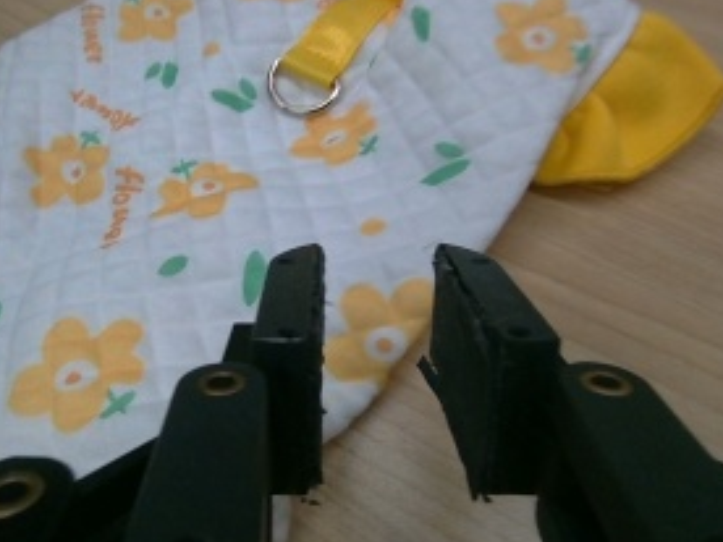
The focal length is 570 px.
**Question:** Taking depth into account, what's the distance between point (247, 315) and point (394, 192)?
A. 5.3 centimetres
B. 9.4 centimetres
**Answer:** A

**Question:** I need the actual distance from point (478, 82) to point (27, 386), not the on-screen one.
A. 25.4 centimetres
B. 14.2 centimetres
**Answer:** B

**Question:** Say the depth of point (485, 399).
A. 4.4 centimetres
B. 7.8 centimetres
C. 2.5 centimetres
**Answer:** B

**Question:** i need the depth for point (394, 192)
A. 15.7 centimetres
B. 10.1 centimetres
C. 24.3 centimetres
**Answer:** A

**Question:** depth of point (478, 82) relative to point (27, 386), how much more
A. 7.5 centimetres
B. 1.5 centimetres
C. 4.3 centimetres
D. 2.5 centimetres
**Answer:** C

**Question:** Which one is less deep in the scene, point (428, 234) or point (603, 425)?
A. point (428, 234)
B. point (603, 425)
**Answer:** B

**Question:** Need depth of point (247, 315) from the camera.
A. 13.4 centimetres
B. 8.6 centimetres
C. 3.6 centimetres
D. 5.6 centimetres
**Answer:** A

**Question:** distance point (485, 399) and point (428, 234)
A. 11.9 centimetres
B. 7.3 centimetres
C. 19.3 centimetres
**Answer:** B

